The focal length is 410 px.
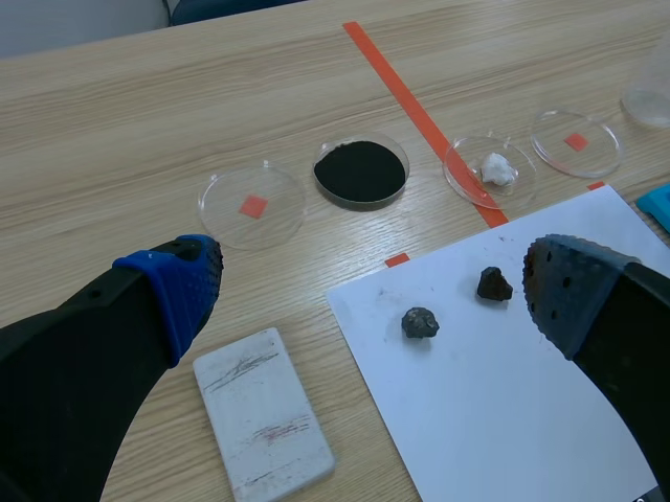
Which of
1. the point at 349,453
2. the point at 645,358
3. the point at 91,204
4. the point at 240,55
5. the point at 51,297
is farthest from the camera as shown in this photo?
the point at 240,55

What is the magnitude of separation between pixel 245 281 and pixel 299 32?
13.26 inches

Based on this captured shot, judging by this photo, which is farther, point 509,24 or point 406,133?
point 509,24

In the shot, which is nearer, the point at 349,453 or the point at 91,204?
the point at 349,453

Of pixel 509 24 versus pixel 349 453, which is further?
pixel 509 24

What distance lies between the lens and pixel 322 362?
293 mm

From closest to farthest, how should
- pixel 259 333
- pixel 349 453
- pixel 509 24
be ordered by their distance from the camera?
pixel 349 453 → pixel 259 333 → pixel 509 24

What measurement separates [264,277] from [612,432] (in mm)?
271

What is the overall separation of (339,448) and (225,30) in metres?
0.473

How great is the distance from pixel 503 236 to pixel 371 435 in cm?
20.1

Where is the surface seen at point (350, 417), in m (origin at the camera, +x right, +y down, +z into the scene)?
(0.008, 0.107, 0.274)

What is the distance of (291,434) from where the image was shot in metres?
0.255

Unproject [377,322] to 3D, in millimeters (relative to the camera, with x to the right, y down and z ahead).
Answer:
(29, 48, 310)

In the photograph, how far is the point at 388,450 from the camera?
265 millimetres

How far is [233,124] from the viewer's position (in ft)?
1.339

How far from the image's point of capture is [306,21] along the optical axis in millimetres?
504

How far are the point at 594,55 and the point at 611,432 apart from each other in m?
0.446

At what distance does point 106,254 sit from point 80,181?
0.087 metres

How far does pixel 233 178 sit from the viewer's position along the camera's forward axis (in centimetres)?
37.4

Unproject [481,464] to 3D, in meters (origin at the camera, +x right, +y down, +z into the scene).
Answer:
(0.092, 0.134, 0.264)

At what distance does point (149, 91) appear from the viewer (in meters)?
0.428

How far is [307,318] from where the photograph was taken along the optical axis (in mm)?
309

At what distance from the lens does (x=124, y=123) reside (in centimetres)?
40.3
